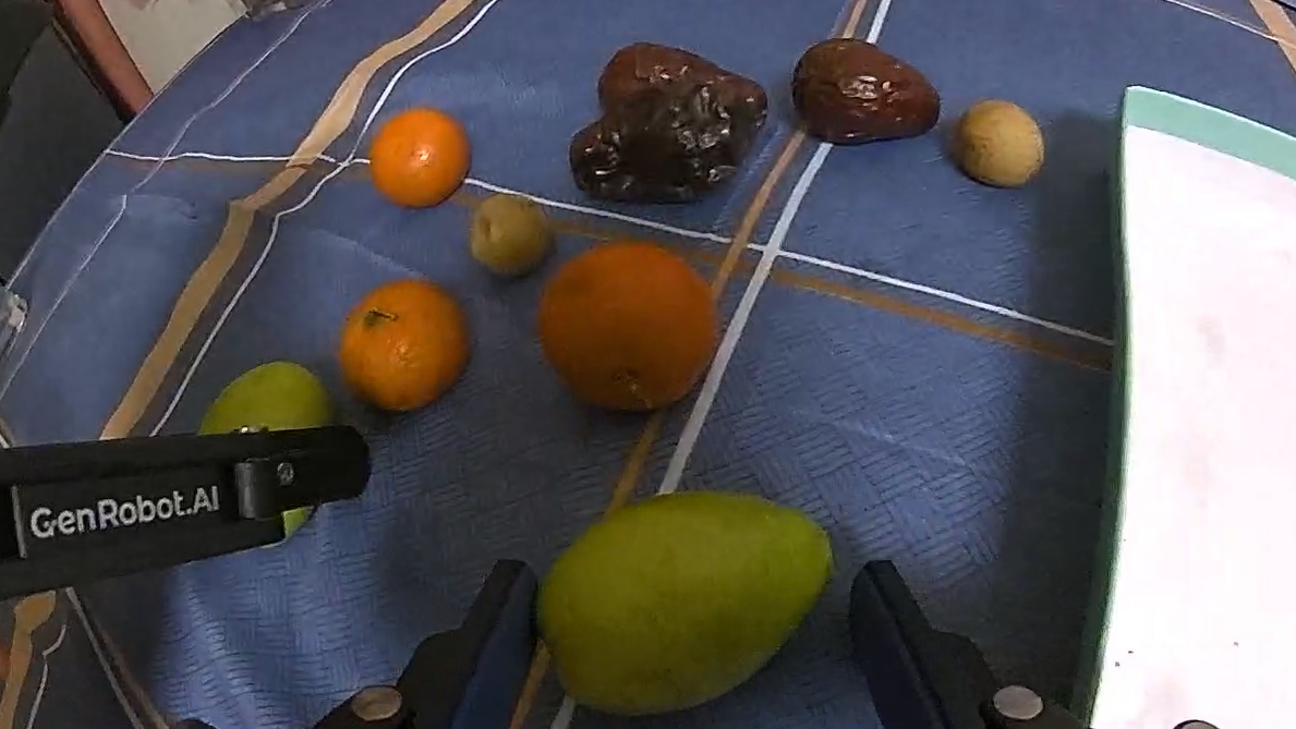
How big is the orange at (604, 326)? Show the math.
Physical span ≈ 3.8 cm
Edge pixels: (539, 326), (717, 326)
Apparent span = 717 − 539 = 178 px
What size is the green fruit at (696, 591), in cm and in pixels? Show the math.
Physical span ≈ 5.1 cm
Edge pixels: (551, 650), (828, 539)
Apparent span = √((828 − 551)² + (650 − 539)²) = 298 px
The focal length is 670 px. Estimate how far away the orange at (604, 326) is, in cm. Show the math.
Distance from the camera = focal length × physical span ÷ apparent span = 670 × 3.8 ÷ 178 = 14.3 cm
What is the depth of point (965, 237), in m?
0.166
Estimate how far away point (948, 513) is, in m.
0.131
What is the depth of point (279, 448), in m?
0.123
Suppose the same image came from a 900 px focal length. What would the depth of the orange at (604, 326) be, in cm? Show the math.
Distance from the camera = focal length × physical span ÷ apparent span = 900 × 3.8 ÷ 178 = 19.2 cm
